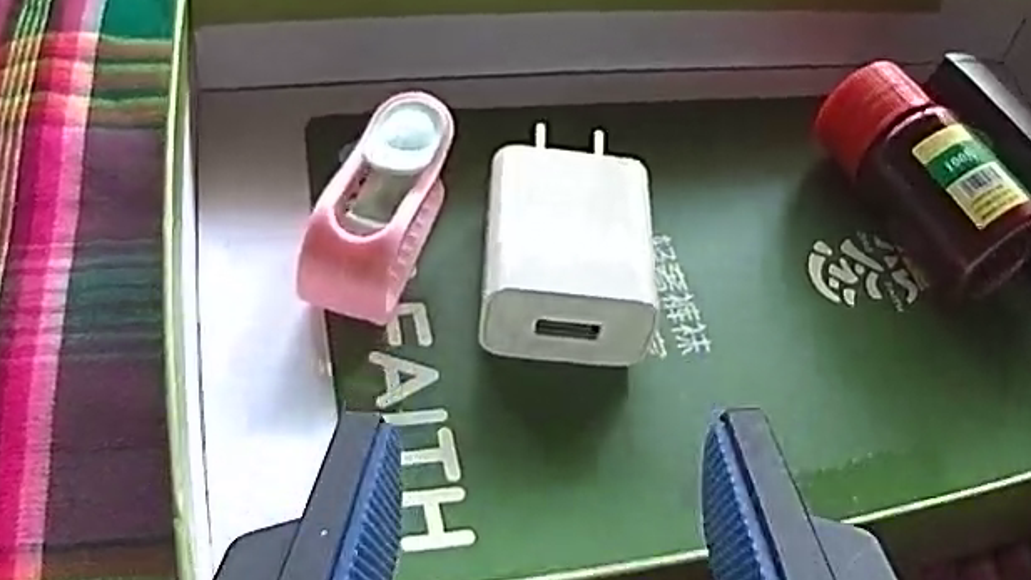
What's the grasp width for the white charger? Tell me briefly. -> Probably around 3.2cm.
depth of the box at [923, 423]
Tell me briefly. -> Roughly 20.0cm from the viewpoint.
